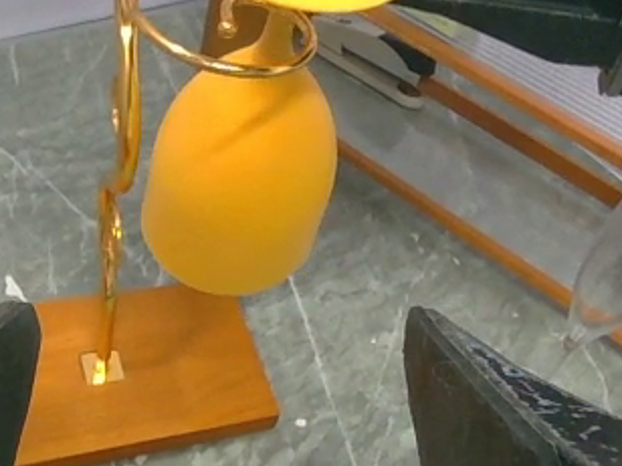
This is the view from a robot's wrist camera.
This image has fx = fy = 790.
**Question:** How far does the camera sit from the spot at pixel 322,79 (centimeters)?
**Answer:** 84.3cm.

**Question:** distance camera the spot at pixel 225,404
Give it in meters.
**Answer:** 0.514m.

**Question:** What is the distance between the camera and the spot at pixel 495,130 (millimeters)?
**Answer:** 823mm.

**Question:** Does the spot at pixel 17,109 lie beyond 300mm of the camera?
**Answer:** Yes.

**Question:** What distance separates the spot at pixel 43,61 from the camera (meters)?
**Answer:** 0.749m.

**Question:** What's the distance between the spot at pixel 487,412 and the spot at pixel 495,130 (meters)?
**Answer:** 0.748m.

